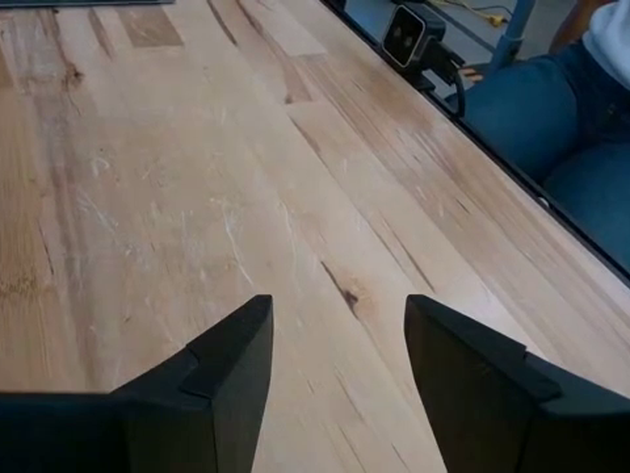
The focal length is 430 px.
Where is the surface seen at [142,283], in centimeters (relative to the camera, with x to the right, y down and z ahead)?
(-9.2, 2.5, 22.1)

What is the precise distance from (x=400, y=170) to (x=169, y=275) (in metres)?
0.193

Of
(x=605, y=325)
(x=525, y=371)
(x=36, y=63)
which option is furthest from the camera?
(x=36, y=63)

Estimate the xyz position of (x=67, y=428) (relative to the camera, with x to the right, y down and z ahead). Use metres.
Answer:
(-0.021, 0.016, 0.034)

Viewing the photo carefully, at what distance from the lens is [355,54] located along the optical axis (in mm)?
443

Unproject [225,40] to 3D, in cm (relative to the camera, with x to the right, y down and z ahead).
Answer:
(-8.8, -19.1, 40.8)

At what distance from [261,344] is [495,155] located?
1.121ft

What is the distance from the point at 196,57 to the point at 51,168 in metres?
0.178

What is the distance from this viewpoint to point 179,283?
0.226 metres

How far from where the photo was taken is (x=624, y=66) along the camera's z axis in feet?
1.556

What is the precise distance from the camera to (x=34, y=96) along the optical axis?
29.7cm

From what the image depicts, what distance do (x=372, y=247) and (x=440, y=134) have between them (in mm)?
158

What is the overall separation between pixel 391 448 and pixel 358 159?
206 mm

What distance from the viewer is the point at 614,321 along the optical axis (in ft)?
0.912

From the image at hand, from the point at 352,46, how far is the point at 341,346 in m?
0.346

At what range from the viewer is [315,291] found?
24.3 centimetres

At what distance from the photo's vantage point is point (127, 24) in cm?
39.1

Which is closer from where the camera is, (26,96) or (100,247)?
(100,247)

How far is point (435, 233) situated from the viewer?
0.295 m

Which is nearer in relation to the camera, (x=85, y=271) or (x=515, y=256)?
(x=85, y=271)

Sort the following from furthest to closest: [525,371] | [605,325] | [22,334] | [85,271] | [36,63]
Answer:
[36,63] → [605,325] → [85,271] → [22,334] → [525,371]

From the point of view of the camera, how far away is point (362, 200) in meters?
0.300
